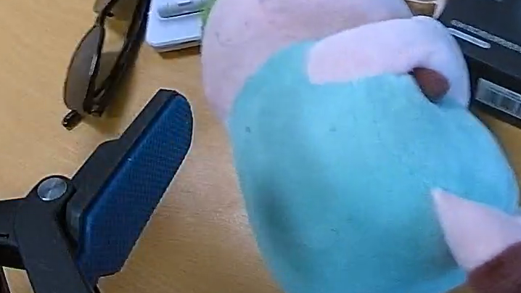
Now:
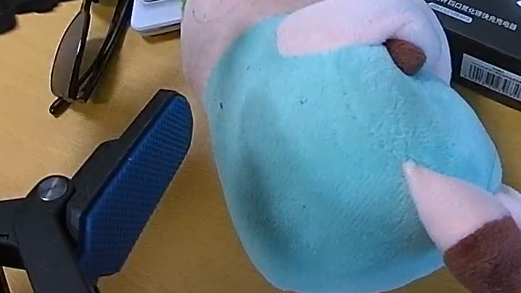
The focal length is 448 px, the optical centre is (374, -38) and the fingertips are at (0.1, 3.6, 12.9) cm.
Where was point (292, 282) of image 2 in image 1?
out of view
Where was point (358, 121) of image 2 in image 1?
[388, 149]
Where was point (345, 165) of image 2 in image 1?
[376, 191]
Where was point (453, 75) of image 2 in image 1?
[470, 99]
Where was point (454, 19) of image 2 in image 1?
[472, 44]
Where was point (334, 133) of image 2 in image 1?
[366, 160]
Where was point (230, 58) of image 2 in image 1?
[257, 83]
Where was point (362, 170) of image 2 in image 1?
[392, 196]
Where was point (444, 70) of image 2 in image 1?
[464, 96]
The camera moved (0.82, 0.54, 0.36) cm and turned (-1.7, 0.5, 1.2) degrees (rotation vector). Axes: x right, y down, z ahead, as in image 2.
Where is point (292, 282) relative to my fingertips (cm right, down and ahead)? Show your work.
Match in image 1: out of view, so can't triangulate
Estimated depth ≈ 11.0 cm
Right of the camera ≈ -2.5 cm
Down from the camera ≈ 9.8 cm
Offset = (right, down, depth) − fingertips = (-2.5, 9.8, 11.0) − (0.1, 3.6, 12.9) = (-2.6, 6.2, -1.9) cm
Would the fingertips close on that exact spot? no
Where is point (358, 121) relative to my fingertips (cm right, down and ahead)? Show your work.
Match in image 1: (388, 149)
Lens distortion: large, but it has little effect on this depth
With the camera's turn undone = (388, 149) rotated by (1.7, -0.5, -1.2) degrees = (388, 133)
Shift in x = 388 − 358 = 30 px
Pixels from centre = 388 − 374 = 14 px
Depth = (focal length × move right − pixels from centre × move ahead) / shift = (448 × 0.82 − 14 × 0.36) / 30 = (367.36 − 5.04) / 30 = 362.32 / 30 = 12.1 cm
Right of the camera ≈ -0.5 cm
Down from the camera ≈ 4.5 cm
Offset = (right, down, depth) − fingertips = (-0.5, 4.5, 12.1) − (0.1, 3.6, 12.9) = (-0.6, 0.9, -0.8) cm
Would the fingertips close on that exact spot? yes
